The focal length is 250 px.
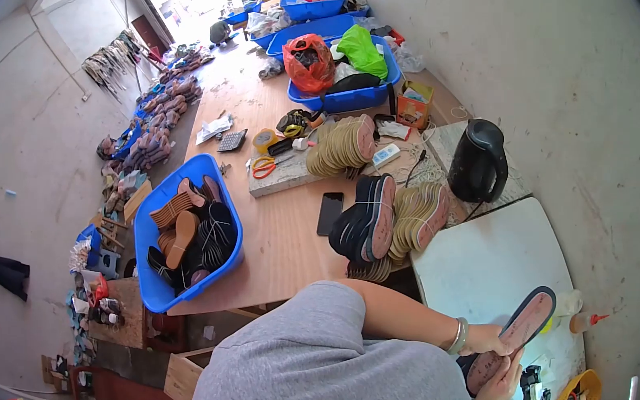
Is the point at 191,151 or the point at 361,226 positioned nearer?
the point at 361,226

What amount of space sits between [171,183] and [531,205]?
143.0 cm

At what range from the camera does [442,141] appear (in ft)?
2.753

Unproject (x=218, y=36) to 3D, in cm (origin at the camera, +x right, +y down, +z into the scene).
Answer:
(-200.7, -328.9, 386.0)

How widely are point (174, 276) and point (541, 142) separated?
1.387 meters

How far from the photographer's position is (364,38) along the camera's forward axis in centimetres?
104.4

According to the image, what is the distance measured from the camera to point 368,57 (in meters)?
1.023

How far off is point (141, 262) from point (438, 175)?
1.183 metres

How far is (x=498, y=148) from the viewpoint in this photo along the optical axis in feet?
1.630

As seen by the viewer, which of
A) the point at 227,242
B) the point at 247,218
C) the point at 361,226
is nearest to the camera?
the point at 361,226

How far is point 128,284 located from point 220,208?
3.559 ft

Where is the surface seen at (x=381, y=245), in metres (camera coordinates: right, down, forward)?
(0.164, 0.120, 0.639)

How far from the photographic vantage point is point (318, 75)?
3.349ft

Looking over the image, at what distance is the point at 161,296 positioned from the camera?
0.745 meters

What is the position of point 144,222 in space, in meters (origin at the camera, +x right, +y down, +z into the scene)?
(-0.783, 0.094, 0.907)

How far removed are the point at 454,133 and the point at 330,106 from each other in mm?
515

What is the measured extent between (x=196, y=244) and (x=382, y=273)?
67.4 cm

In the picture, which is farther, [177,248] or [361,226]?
[177,248]

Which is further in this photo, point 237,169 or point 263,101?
point 263,101

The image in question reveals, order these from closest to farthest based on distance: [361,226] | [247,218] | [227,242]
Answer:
1. [361,226]
2. [227,242]
3. [247,218]

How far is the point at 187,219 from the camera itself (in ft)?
2.724

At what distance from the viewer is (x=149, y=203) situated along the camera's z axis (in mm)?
971

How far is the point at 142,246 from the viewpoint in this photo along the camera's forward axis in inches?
32.71
